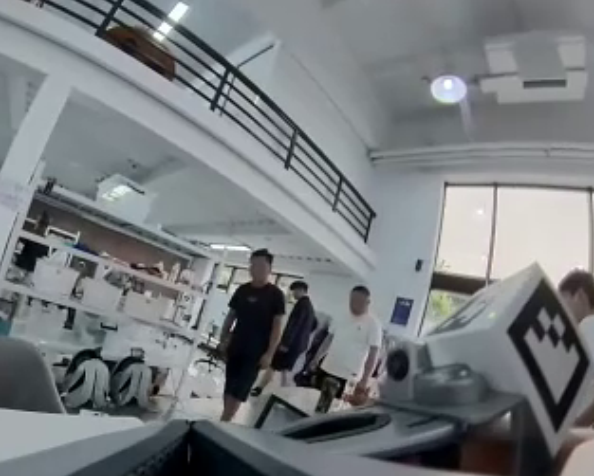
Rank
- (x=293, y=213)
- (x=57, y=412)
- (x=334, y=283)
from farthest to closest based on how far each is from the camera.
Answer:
(x=334, y=283), (x=293, y=213), (x=57, y=412)

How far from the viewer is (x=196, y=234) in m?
5.29

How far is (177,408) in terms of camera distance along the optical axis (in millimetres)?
2478

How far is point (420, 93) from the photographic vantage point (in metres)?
5.35

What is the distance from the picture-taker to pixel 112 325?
2.10 m

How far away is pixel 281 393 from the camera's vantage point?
1635 millimetres

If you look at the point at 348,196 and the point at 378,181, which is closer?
the point at 348,196

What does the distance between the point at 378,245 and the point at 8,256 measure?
214.82 inches

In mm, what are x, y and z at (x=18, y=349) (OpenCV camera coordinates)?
(-811, 322, 538)

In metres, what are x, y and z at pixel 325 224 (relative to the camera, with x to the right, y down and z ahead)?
(0.404, -0.189, 4.258)

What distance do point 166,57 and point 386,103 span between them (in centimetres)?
451.3

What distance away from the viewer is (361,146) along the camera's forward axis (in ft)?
18.34

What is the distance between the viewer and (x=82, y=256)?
180.2cm

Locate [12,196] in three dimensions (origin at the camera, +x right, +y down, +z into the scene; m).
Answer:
(-1.868, -0.382, 1.330)

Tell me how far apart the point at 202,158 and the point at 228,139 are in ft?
1.12

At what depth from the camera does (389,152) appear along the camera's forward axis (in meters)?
5.69

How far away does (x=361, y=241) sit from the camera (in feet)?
16.47

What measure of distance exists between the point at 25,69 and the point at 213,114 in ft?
5.46

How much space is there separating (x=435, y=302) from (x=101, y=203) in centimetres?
512.8

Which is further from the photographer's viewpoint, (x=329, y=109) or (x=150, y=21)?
(x=329, y=109)

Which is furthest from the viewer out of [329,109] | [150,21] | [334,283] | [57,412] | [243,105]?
[334,283]

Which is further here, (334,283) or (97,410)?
(334,283)

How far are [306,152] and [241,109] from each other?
118.8 cm
